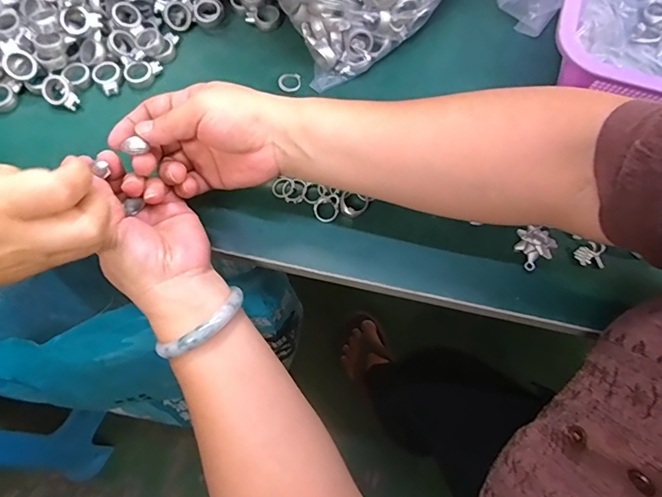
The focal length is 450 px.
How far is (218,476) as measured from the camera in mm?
285

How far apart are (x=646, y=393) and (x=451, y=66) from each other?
33.2 cm

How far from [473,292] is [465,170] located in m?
0.112

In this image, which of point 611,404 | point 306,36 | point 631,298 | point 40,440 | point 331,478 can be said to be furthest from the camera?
point 40,440

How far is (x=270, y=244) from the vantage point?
37.4cm

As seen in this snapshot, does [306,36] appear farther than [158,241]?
Yes

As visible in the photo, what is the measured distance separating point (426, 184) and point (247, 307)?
0.263 meters

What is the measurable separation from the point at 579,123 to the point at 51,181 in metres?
0.301

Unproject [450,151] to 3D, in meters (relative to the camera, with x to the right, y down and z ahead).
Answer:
(0.077, -0.062, 0.290)

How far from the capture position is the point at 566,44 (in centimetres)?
33.7

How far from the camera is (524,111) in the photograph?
278mm

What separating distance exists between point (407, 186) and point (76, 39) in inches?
13.56

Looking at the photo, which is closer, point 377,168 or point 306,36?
point 377,168

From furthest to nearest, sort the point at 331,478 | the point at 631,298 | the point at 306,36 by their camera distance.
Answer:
the point at 306,36 > the point at 631,298 > the point at 331,478

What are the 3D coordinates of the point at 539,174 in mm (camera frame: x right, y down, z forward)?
(130, -46, 281)

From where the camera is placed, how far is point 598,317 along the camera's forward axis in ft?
1.133

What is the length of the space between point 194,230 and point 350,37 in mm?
227

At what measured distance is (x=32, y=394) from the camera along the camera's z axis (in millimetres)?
517

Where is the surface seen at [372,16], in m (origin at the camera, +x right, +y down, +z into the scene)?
(0.036, -0.203, 0.393)

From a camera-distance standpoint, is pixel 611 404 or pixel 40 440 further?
pixel 40 440

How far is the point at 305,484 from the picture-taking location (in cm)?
28.3

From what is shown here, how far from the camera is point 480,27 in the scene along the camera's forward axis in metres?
0.453

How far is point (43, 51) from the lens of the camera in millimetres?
404
